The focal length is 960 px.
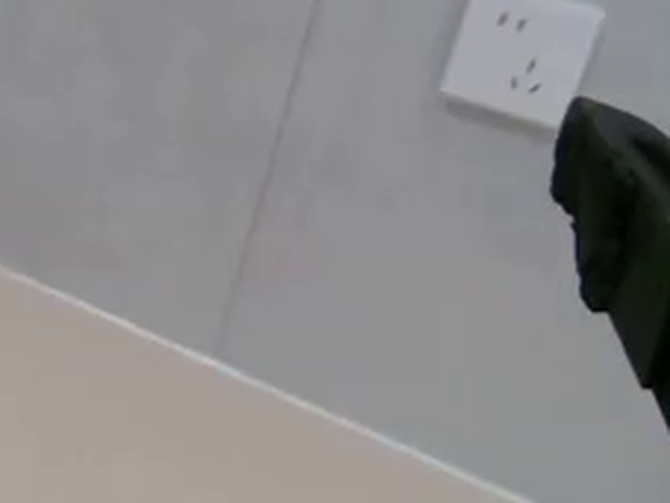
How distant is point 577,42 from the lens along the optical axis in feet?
2.217

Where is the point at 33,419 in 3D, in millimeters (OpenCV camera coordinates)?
(-186, 104, 580)

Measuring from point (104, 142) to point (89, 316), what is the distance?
16.7 centimetres

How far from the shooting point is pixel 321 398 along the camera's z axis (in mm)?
803

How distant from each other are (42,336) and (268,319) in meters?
0.202

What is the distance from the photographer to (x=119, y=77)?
76.7 cm

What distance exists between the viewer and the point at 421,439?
0.792m

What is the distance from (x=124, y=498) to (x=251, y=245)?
0.923 ft

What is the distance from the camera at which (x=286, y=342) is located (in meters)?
0.799

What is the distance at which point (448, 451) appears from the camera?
2.594 feet

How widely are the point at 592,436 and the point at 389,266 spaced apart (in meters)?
0.185

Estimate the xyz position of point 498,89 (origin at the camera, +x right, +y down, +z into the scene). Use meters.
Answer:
(0.108, -0.114, 0.698)

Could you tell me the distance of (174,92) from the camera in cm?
75.9

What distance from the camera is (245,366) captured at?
81.0 cm

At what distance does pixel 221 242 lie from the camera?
790 millimetres

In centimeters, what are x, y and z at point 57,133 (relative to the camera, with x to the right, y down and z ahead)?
(-23.7, -9.9, 79.0)
